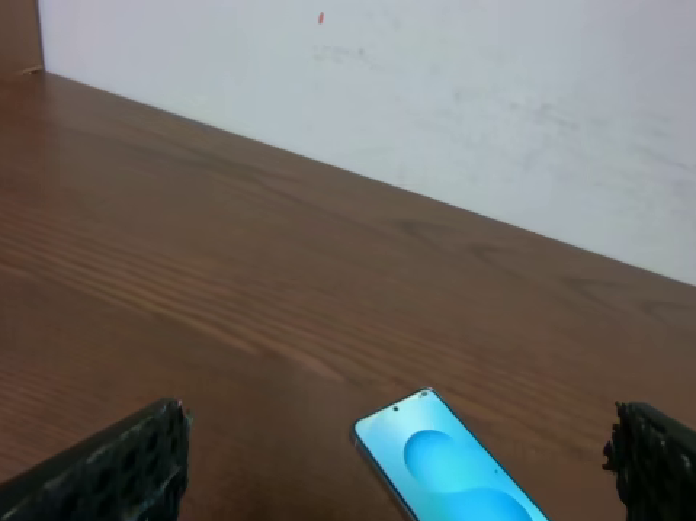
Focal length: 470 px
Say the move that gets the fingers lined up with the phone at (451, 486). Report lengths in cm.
right: 3.0, down: 15.9
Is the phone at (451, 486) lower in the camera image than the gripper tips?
yes
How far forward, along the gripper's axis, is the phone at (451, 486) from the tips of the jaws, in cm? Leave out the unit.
11.2
